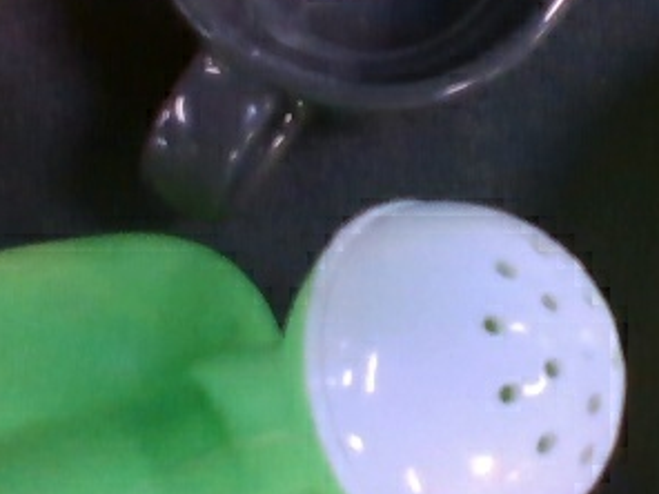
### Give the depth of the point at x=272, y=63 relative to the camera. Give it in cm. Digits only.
18.3

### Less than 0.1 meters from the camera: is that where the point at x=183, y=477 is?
no

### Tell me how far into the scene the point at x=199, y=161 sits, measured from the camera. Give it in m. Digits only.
0.192

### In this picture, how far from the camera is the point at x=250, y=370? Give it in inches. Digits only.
5.8

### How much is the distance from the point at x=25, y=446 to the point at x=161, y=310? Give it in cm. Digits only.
3.2

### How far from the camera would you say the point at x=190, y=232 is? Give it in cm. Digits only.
23.0

